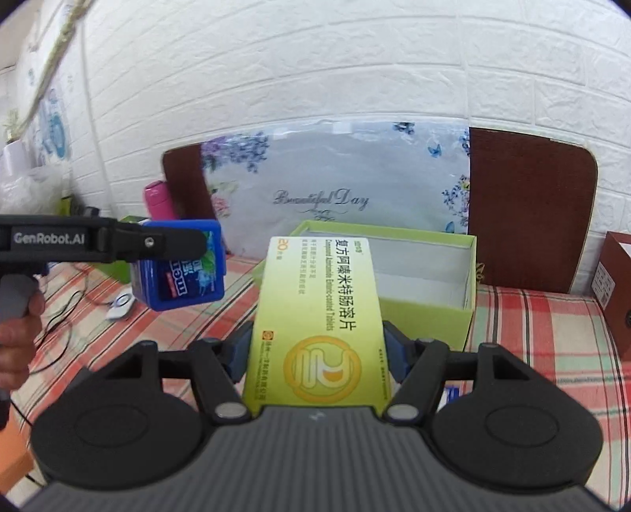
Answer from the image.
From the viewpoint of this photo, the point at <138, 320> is 0.456 meters away.
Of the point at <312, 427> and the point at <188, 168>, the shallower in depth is the point at <312, 427>.
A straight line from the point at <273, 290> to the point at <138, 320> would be 0.444 meters long.
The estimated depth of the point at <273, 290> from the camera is 0.147 meters.
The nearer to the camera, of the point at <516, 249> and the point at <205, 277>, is the point at <205, 277>.
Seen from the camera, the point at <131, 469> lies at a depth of 0.033 meters.
